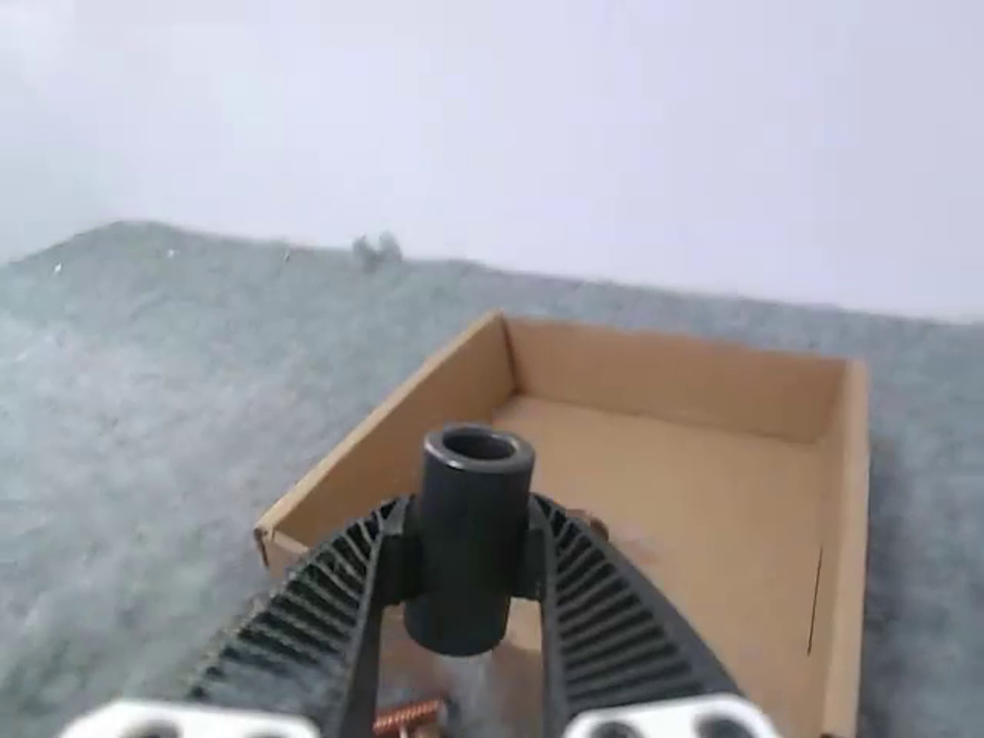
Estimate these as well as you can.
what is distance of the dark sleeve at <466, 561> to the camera I'd say 0.11 m.
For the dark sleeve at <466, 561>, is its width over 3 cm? nope
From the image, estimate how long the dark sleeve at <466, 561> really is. close to 0.04 m
